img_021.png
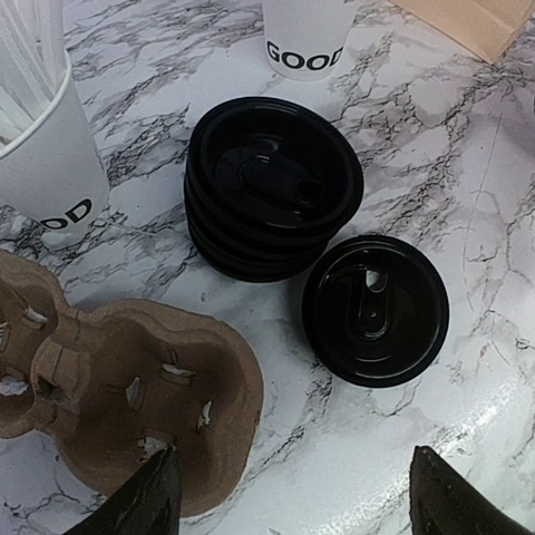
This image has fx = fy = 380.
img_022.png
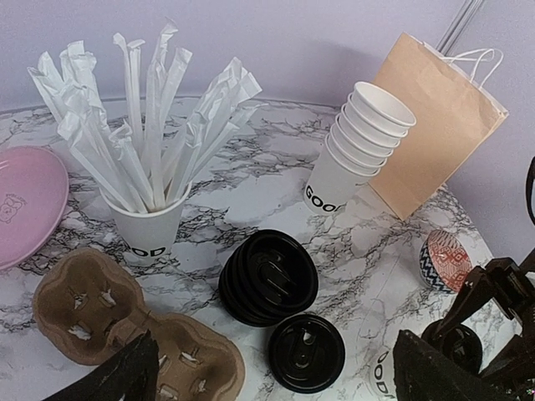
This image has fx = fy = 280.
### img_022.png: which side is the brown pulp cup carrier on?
Left.

